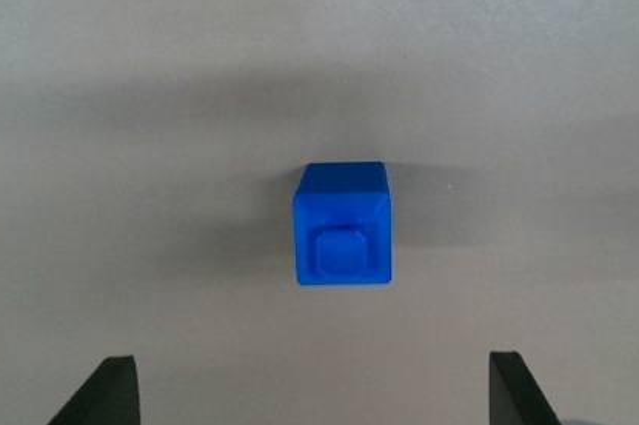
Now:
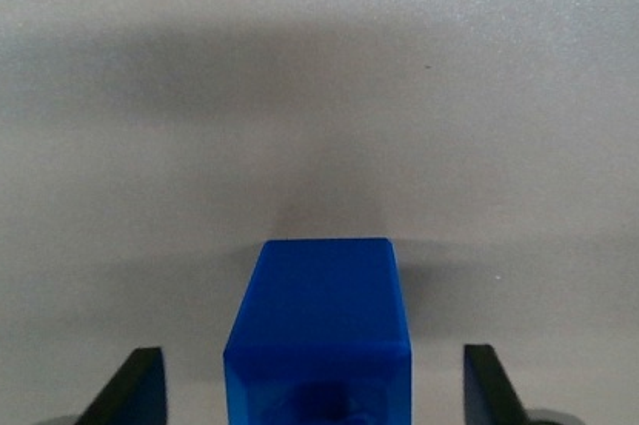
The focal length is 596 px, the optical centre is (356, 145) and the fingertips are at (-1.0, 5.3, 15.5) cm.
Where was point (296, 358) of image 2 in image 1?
[330, 198]
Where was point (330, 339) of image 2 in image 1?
[348, 192]
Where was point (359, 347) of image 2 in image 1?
[363, 195]
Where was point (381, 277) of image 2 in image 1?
[376, 175]
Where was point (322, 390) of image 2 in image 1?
[343, 215]
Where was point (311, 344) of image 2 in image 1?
[338, 193]
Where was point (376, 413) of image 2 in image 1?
[371, 233]
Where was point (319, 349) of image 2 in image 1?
[342, 195]
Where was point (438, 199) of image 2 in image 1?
[415, 138]
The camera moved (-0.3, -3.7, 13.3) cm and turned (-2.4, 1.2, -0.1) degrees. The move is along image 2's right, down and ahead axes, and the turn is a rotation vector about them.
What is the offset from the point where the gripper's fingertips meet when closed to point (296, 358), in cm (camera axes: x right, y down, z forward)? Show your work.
Same point in image 1: (330, 198)
Lens distortion: small
Corrected for the turn = (330, 198) rotated by (2.4, -1.2, 0.1) degrees = (317, 173)
Shift in y = 173 - 358 = -185 px
Pixels from centre = 173 - 145 = 28 px
Depth = (focal length * move down - pixels from centre * move ahead) / shift = (596 * (-3.7) - 28 * 13.3) / (-185) = (-2205.2 - 372.4) / (-185) = -2577.6 / (-185) = 13.9 cm
Right of the camera = (x - centre x) * depth / focal length = (296 - 356) * 13.9 / 596 = -1.4 cm
Down from the camera = (y - centre y) * depth / focal length = (358 - 145) * 13.9 / 596 = 5.0 cm
From the fingertips = (right, down, depth) - fingertips = (-1.4, 5.0, 13.9) - (-1.0, 5.3, 15.5) = (-0.4, -0.3, -1.6) cm
Would closing now pinch that exact spot? yes
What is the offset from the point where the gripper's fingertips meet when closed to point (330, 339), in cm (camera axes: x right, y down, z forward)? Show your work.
Same point in image 1: (348, 192)
Lens distortion: small
Corrected for the turn = (348, 192) rotated by (2.4, -1.2, 0.1) degrees = (335, 167)
Shift in y = 167 - 339 = -172 px
Pixels from centre = 167 - 145 = 22 px
Depth = (focal length * move down - pixels from centre * move ahead) / shift = (596 * (-3.7) - 22 * 13.3) / (-172) = (-2205.2 - 292.6) / (-172) = -2497.8 / (-172) = 14.5 cm
Right of the camera = (x - centre x) * depth / focal length = (330 - 356) * 14.5 / 596 = -0.6 cm
Down from the camera = (y - centre y) * depth / focal length = (339 - 145) * 14.5 / 596 = 4.7 cm
From the fingertips = (right, down, depth) - fingertips = (-0.6, 4.7, 14.5) - (-1.0, 5.3, 15.5) = (0.4, -0.6, -1.0) cm
Would closing now pinch that exact spot? yes
